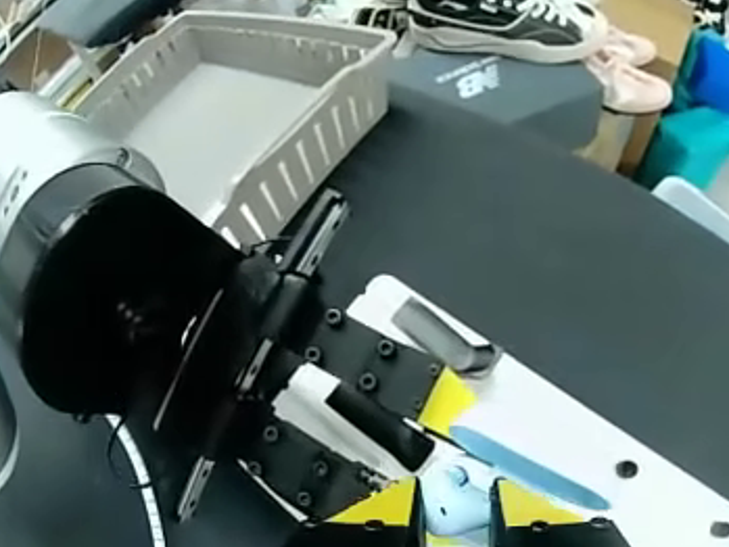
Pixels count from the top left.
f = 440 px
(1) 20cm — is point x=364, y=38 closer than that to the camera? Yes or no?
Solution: no
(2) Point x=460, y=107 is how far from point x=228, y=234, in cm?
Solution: The distance is about 23.2cm.
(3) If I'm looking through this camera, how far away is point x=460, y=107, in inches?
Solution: Approximately 14.8in.
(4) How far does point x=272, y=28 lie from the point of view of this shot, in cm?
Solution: It's 39.6cm away.
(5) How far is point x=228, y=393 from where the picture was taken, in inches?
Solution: Around 5.6in.
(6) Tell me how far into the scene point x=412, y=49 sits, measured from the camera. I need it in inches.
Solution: 26.7in from the camera.
